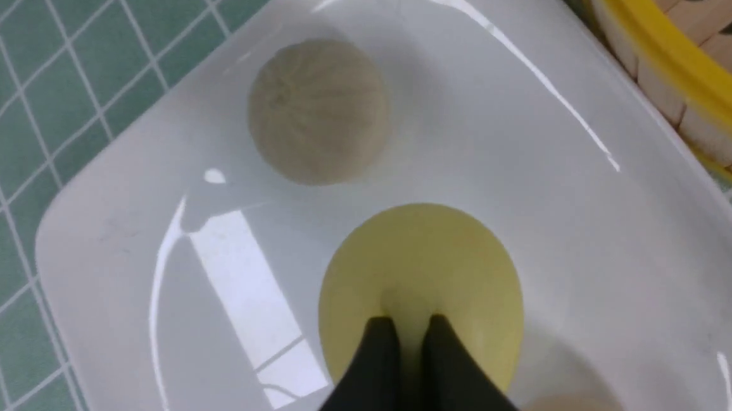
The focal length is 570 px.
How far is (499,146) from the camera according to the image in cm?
20.2

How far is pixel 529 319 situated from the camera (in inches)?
7.51

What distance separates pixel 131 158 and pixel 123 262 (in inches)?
1.92

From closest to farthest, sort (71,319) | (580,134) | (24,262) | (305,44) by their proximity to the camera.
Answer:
(580,134) < (305,44) < (71,319) < (24,262)

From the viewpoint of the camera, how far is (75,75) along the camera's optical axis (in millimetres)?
313

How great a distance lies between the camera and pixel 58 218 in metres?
0.270

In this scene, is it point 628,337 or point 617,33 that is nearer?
point 617,33

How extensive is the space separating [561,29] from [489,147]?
0.148ft

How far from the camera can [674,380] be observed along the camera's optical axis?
16.7 centimetres

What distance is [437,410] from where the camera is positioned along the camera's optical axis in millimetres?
84

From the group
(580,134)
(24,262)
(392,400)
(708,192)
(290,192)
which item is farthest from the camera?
(24,262)

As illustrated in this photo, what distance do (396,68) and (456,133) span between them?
37 millimetres

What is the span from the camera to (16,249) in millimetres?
314

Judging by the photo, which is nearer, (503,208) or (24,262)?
(503,208)

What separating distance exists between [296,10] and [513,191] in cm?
11.6

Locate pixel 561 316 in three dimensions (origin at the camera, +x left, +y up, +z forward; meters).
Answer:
(-0.064, -0.036, 0.186)

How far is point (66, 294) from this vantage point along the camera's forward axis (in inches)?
10.60

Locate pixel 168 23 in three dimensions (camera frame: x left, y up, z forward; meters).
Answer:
(0.097, 0.090, 0.289)

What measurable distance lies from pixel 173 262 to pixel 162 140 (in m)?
0.055

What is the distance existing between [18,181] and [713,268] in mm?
331

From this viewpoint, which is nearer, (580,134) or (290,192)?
(580,134)

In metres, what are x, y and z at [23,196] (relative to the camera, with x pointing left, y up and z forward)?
(0.184, 0.005, 0.317)

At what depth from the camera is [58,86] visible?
31.7cm
